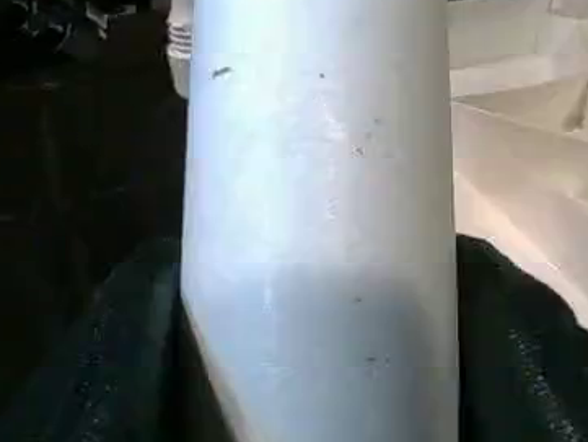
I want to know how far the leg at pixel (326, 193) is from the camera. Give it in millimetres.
About 81mm

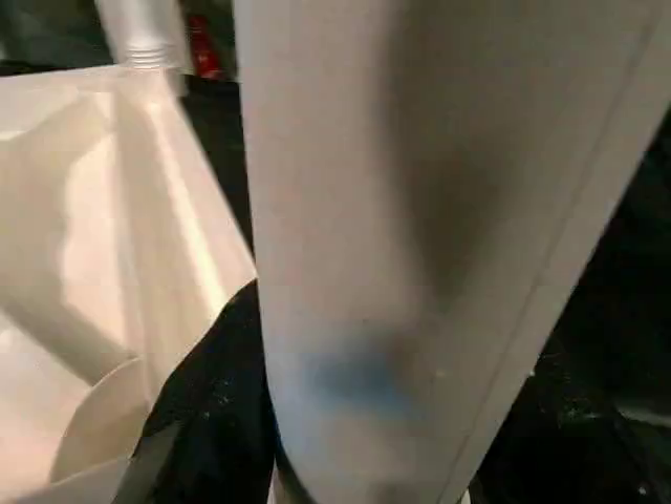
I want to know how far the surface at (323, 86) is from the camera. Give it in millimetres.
About 43mm

